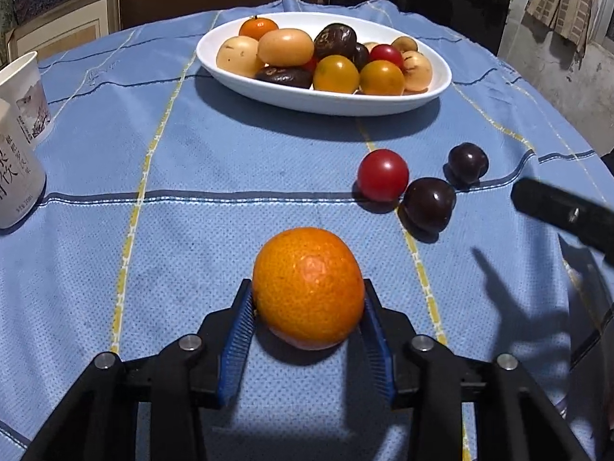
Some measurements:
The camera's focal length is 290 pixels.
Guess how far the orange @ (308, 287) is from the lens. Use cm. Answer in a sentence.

In camera coordinates, the orange @ (308, 287) has a depth of 8.9 cm.

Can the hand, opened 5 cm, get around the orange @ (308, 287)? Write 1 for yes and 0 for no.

1

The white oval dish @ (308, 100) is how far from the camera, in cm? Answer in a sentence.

The white oval dish @ (308, 100) lies at roughly 18.5 cm from the camera.

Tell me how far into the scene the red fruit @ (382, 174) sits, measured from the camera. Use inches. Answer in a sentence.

The red fruit @ (382, 174) appears at a camera distance of 6.1 in.

